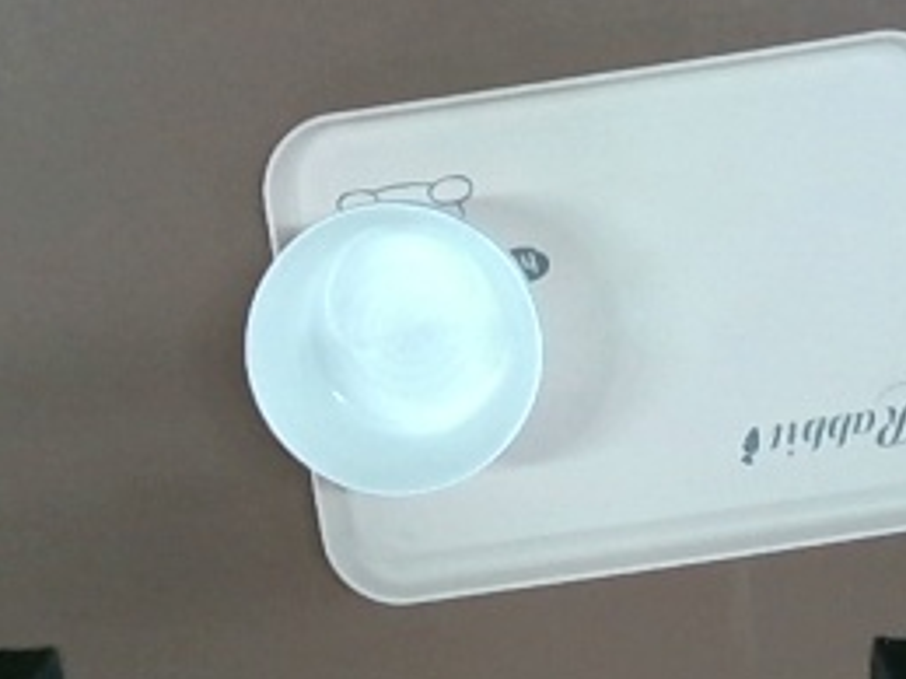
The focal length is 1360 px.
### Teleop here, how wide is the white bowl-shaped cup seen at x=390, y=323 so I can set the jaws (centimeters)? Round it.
12 cm.

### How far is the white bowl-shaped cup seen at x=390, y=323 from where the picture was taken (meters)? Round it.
0.58 m.

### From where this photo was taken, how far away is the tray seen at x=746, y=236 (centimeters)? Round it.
59 cm.

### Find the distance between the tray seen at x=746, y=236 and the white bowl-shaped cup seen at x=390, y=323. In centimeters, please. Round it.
16 cm.

